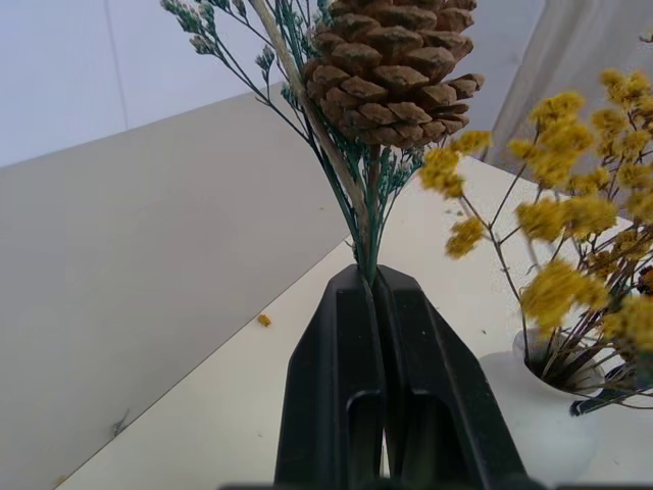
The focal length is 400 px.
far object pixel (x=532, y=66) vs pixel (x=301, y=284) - pixel (x=532, y=66)
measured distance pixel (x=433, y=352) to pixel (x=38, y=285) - 41 cm
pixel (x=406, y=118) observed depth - 9 cm
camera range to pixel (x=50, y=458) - 26 cm
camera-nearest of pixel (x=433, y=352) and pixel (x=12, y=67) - pixel (x=433, y=352)
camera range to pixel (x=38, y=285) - 37 cm
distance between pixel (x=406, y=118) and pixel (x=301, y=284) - 34 cm
